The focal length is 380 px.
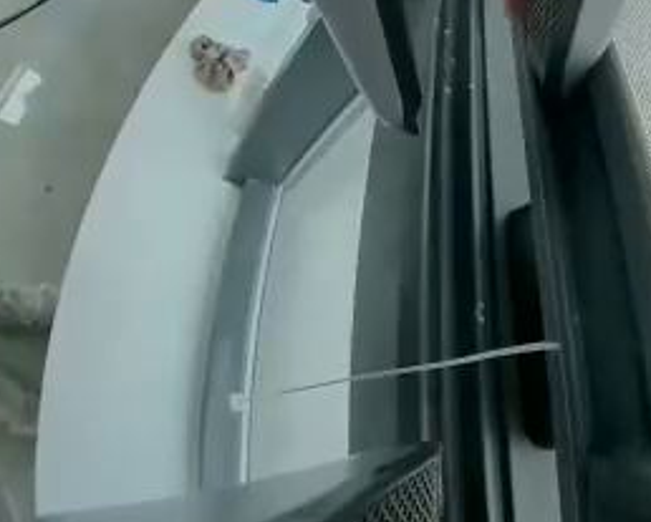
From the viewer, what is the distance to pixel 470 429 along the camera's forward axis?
0.461 ft

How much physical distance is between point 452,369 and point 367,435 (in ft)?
0.231

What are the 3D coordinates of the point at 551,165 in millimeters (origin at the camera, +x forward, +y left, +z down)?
(113, -75, -35)

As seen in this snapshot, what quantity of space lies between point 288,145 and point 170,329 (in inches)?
15.58

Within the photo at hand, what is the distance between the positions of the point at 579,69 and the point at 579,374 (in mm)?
112

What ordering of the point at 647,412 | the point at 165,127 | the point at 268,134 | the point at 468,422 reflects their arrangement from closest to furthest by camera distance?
the point at 647,412, the point at 468,422, the point at 268,134, the point at 165,127

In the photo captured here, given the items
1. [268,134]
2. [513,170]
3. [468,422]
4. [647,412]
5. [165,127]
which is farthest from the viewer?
[165,127]

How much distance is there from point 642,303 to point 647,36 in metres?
0.194

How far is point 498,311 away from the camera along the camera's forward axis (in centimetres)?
15.5

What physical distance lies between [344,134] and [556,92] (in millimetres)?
549

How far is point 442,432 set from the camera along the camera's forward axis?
0.144 meters

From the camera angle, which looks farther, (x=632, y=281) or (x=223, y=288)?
(x=223, y=288)

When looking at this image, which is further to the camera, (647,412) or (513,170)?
(513,170)

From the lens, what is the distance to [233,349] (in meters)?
0.763

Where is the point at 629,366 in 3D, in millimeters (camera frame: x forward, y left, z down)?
(82, -83, 32)

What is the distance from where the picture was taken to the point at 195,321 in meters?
0.770

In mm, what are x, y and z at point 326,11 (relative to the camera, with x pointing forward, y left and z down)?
(110, 5, -74)

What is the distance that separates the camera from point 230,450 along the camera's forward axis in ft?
2.356

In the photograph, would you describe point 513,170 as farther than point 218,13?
No

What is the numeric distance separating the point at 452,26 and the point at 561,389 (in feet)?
0.805

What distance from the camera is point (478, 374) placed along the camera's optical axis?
0.146m

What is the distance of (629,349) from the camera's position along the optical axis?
0.274 ft

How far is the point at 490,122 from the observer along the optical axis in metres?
0.194
